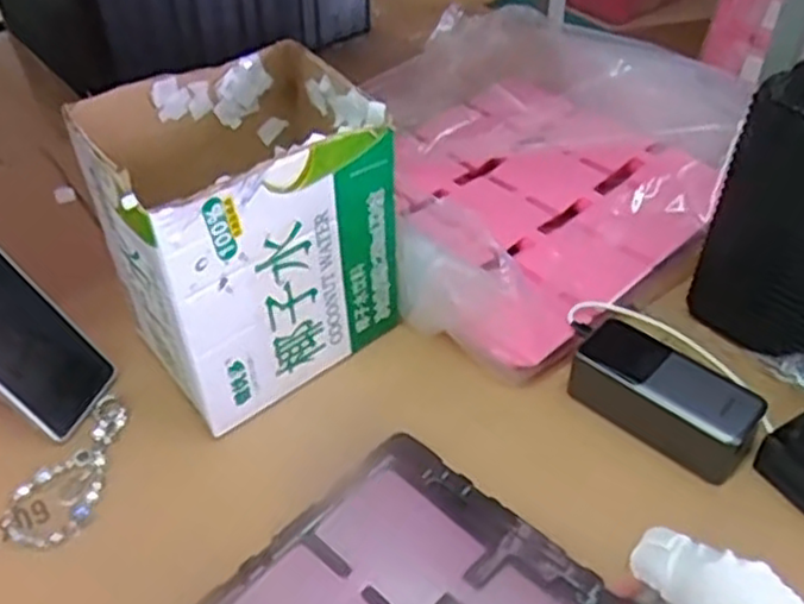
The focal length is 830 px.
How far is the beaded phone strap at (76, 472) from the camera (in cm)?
58.4
